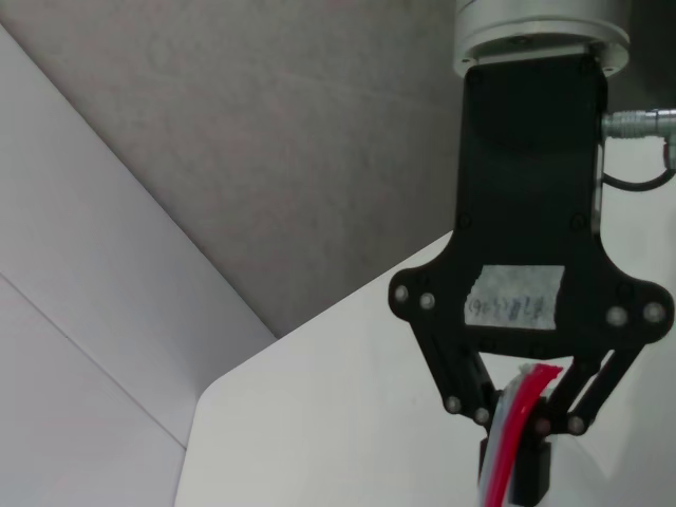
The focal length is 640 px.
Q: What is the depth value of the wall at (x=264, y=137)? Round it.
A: Roughly 92 centimetres.
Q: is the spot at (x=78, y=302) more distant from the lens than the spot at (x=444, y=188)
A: No.
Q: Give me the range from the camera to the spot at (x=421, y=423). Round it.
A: Roughly 50 centimetres.
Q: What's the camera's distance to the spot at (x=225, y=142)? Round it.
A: Roughly 93 centimetres.
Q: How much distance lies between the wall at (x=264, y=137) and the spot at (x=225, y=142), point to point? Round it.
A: Roughly 6 centimetres.
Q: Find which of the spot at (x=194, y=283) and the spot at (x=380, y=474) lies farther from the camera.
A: The spot at (x=194, y=283).
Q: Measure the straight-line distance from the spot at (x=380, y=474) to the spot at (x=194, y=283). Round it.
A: Roughly 53 centimetres.
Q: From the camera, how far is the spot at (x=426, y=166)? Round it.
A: Roughly 95 centimetres.
